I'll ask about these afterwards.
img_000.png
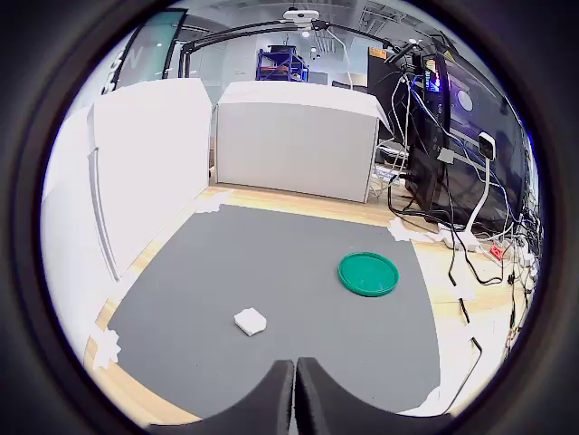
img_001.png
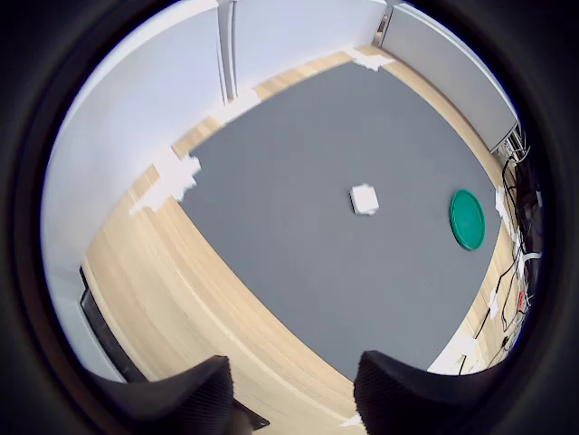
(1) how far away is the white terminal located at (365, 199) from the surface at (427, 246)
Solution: 9 cm
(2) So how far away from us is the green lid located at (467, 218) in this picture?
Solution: 26 cm
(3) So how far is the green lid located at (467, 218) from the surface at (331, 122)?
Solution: 22 cm
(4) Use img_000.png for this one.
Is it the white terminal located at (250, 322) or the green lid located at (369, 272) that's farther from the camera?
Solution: the green lid
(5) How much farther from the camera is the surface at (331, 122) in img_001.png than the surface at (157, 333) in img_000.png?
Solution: 7 cm
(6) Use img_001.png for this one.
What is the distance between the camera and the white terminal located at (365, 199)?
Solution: 25 cm
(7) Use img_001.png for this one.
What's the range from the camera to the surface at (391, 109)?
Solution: 30 cm
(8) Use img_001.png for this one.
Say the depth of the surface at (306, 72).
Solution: 31 cm
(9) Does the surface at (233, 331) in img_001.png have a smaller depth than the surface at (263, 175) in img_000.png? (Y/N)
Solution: Y
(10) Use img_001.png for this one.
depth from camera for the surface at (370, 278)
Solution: 23 cm
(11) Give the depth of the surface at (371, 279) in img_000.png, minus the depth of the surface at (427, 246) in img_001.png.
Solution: 7 cm
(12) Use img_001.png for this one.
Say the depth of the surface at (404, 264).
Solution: 24 cm
